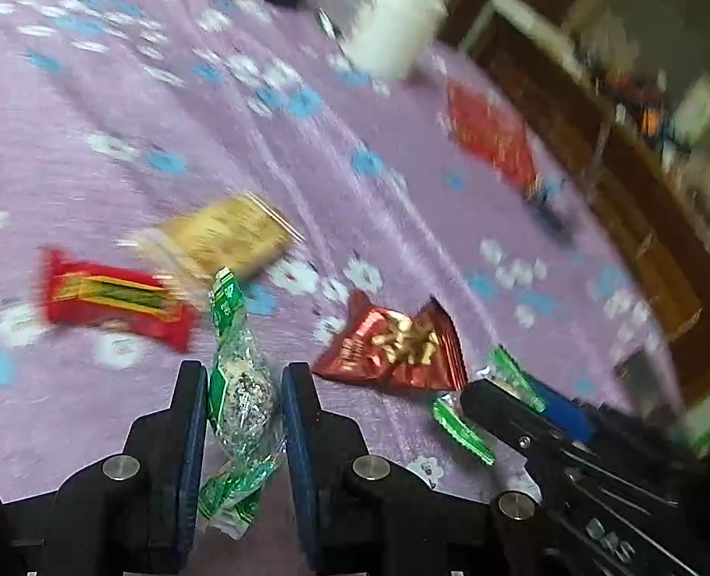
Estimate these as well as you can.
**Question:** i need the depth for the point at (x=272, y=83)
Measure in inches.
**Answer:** I'd say 13.5 inches.

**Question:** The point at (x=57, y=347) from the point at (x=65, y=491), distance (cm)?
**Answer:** It comes to 11.0 centimetres.

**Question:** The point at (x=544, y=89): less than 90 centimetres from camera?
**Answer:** no

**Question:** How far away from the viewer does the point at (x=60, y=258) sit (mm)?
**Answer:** It's roughly 157 millimetres from the lens.

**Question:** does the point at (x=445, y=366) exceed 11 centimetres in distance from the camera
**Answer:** yes

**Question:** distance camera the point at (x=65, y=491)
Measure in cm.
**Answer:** That's 6.4 centimetres.

